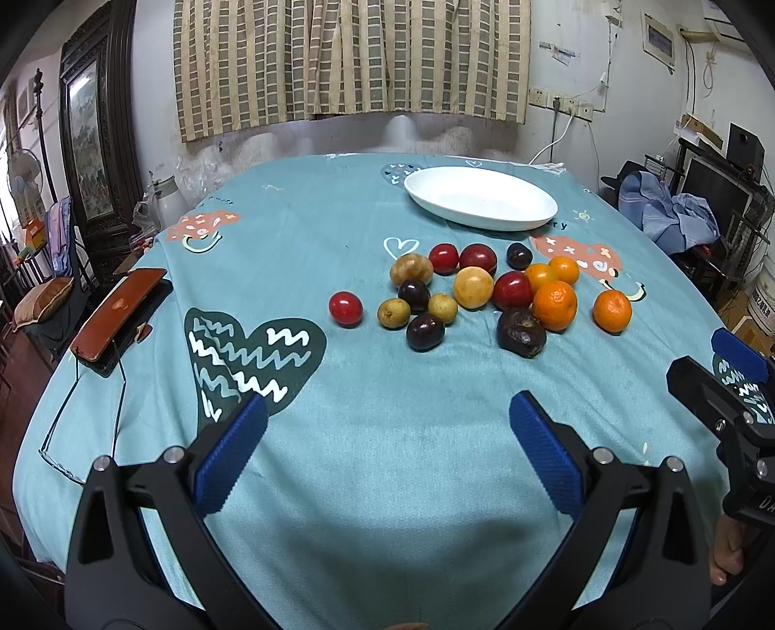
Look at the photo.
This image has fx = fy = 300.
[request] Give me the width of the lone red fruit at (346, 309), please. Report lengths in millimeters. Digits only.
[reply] 30
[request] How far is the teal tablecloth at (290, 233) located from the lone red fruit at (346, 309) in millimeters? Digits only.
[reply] 194
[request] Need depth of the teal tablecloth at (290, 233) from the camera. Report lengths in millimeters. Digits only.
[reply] 383
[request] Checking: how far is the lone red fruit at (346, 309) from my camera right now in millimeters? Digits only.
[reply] 250
